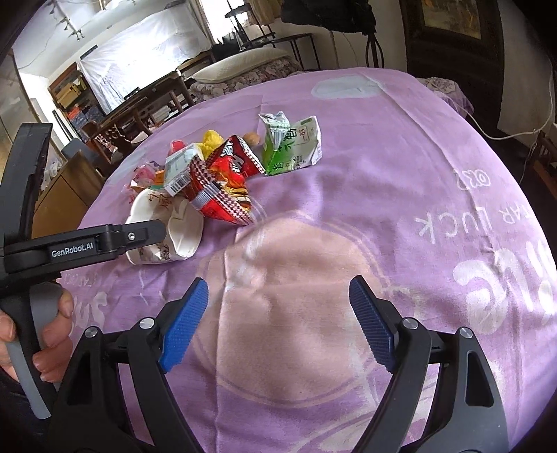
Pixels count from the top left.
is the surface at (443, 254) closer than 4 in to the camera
No
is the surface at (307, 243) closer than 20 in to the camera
Yes
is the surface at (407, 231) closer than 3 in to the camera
No
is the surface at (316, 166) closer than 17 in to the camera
Yes
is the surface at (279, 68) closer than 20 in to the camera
No
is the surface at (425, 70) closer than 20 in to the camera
No
